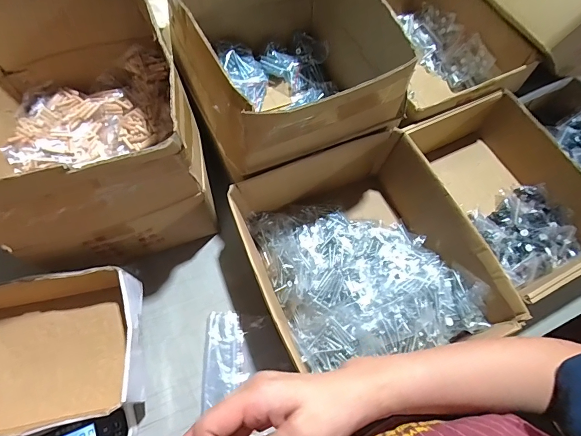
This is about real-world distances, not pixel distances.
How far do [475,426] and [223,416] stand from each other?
0.198 metres

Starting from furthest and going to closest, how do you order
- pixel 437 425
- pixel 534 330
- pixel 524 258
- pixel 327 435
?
pixel 534 330 > pixel 524 258 > pixel 437 425 > pixel 327 435

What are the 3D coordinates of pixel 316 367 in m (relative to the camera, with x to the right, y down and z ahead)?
(0.031, 0.179, 0.443)

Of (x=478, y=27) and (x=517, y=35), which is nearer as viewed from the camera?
(x=517, y=35)

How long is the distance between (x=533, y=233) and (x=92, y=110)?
0.742 meters

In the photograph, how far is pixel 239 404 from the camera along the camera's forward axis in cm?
26.0

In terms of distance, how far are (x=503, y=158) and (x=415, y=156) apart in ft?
0.787

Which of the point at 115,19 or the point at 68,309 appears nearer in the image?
the point at 68,309

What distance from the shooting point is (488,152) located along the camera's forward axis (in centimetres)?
66.2

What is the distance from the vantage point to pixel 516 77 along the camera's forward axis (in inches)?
24.87

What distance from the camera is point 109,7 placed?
0.565 m

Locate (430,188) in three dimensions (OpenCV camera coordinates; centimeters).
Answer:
(19.5, -4.2, 51.4)

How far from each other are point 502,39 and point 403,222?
37.9cm

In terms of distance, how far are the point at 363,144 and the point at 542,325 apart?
1.393 feet

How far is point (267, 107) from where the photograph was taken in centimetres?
69.6

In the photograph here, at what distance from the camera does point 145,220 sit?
1.602 feet

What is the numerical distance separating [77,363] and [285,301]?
11.08 inches

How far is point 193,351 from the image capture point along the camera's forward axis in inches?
20.30

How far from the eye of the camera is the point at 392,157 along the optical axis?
0.570 meters

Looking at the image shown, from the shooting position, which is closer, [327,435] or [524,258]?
[327,435]

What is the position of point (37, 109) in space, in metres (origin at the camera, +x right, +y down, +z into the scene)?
(-0.417, -0.179, 0.610)

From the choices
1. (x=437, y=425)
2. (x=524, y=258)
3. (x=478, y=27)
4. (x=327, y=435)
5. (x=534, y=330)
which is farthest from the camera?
(x=478, y=27)

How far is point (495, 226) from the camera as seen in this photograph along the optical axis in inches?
22.90
